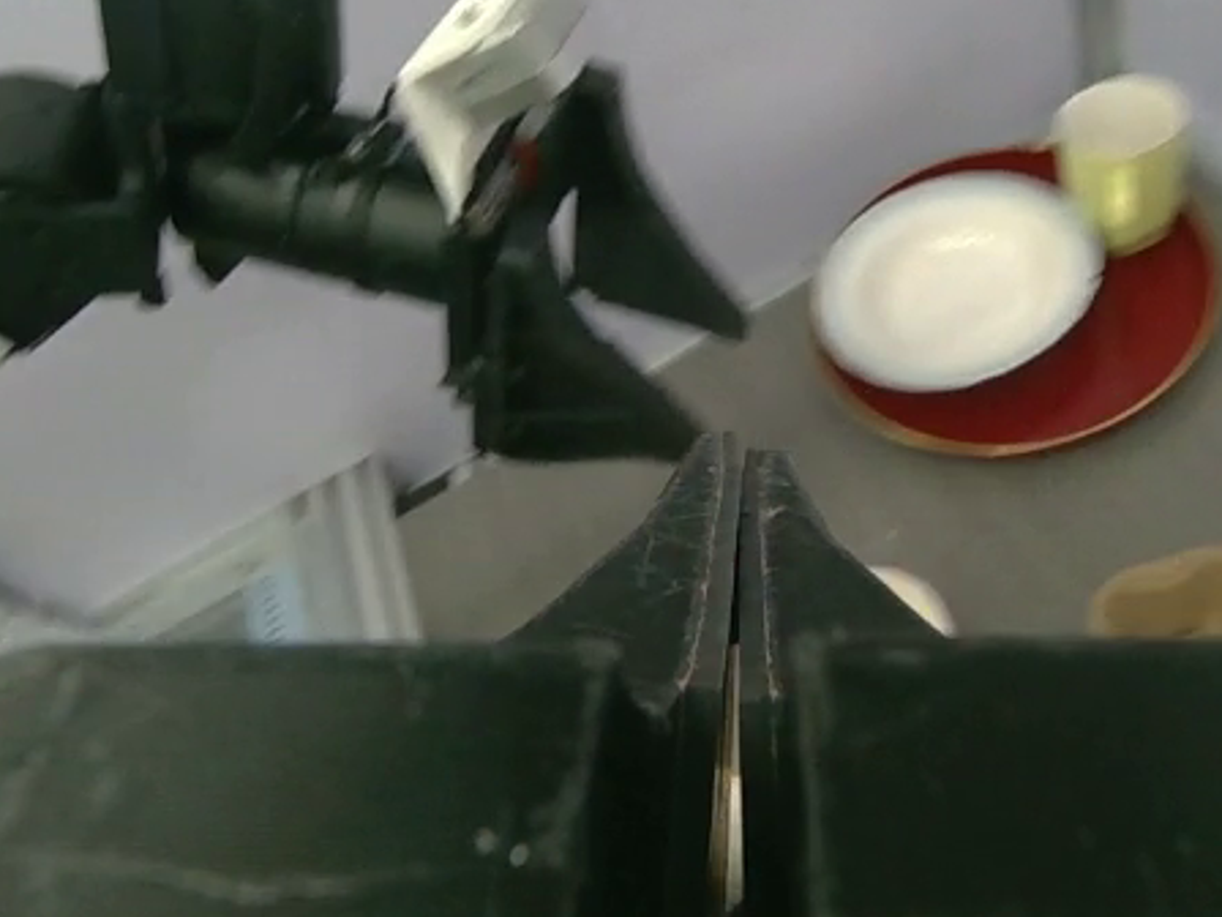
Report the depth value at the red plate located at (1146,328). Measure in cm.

75.9 cm.

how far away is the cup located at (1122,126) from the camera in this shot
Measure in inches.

30.0 in.

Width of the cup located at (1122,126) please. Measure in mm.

84 mm.

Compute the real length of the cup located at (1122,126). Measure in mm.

125 mm.

